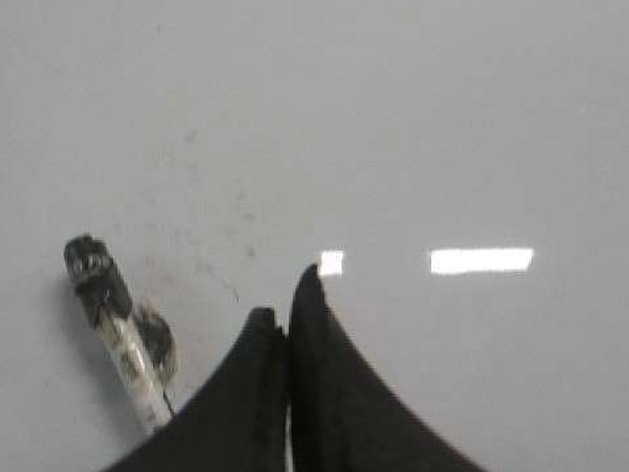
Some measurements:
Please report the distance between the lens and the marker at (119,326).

29.5cm.

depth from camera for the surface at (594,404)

33.4cm.

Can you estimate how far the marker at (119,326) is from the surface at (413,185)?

16.2cm.

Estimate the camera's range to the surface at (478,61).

34.6cm.

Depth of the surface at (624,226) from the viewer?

34.4cm.

